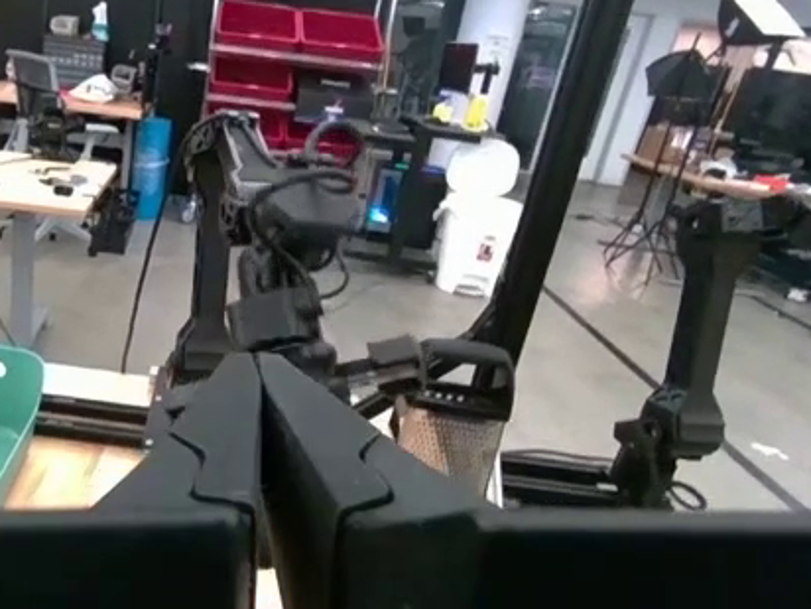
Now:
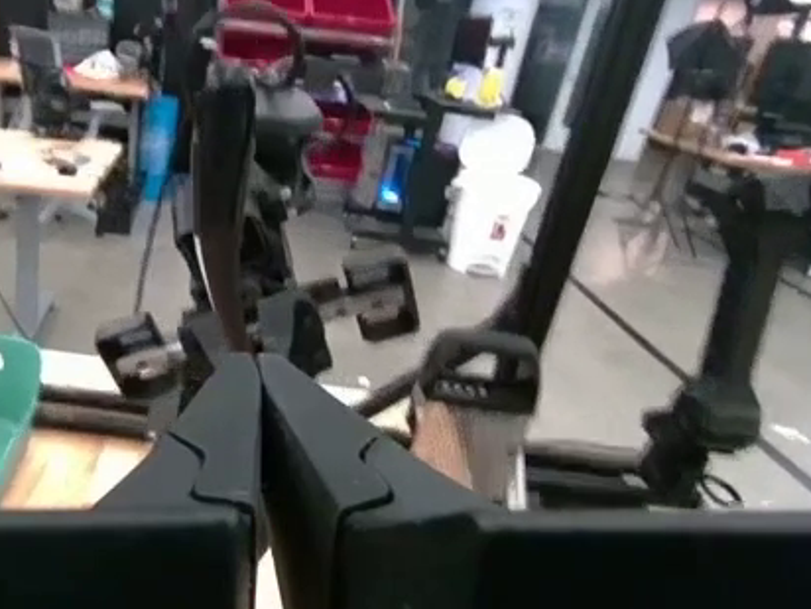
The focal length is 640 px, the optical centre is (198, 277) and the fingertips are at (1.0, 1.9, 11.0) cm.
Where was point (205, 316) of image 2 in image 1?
[203, 324]
